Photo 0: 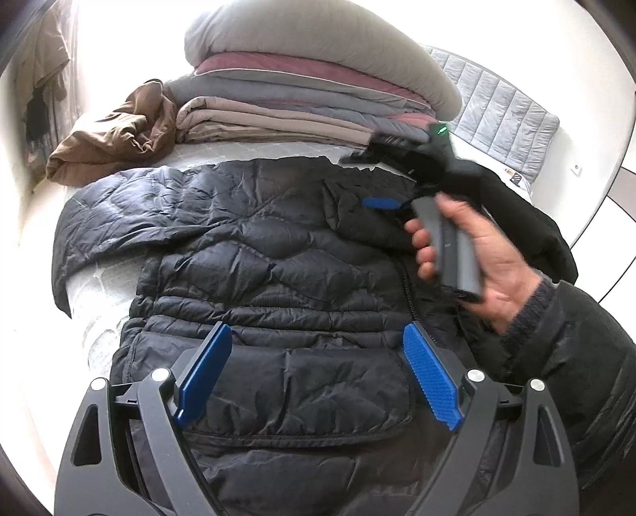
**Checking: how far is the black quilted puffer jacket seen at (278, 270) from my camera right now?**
The black quilted puffer jacket seen at (278, 270) is at a depth of 0.229m.

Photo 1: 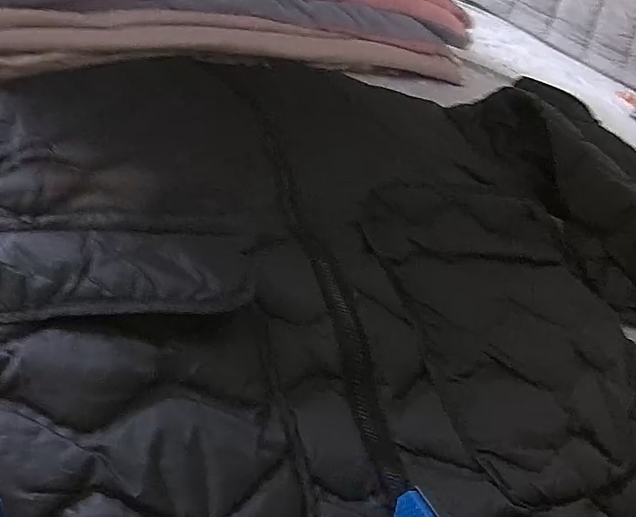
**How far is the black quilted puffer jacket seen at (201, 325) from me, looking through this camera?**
The z-distance from the camera to the black quilted puffer jacket seen at (201, 325) is 0.283m.

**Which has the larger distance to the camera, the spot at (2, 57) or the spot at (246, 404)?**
Between the spot at (2, 57) and the spot at (246, 404), the object deeper in the scene is the spot at (2, 57).

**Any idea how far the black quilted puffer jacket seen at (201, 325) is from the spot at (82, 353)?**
The distance from the black quilted puffer jacket seen at (201, 325) to the spot at (82, 353) is 0.070m.

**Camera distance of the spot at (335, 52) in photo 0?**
Relative to the camera, the spot at (335, 52) in photo 0 sits at a depth of 0.413m.

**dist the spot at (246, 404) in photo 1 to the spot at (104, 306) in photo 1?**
The distance separating the spot at (246, 404) in photo 1 and the spot at (104, 306) in photo 1 is roughly 0.095m.

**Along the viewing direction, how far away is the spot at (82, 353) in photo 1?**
From the lens, the spot at (82, 353) in photo 1 is about 0.243m away.

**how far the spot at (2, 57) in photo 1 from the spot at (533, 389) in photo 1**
The distance separating the spot at (2, 57) in photo 1 and the spot at (533, 389) in photo 1 is roughly 0.683m.

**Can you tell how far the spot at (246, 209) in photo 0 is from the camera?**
The range from the camera to the spot at (246, 209) in photo 0 is 0.299m.

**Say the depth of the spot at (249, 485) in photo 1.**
The z-distance from the camera to the spot at (249, 485) in photo 1 is 0.220m.

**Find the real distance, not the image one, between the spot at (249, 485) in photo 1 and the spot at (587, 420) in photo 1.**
The spot at (587, 420) in photo 1 lies at a distance from the spot at (249, 485) in photo 1 of about 0.244m.

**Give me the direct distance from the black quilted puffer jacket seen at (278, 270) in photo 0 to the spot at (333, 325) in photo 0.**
distance from the black quilted puffer jacket seen at (278, 270) in photo 0 to the spot at (333, 325) in photo 0 is roughly 0.072m

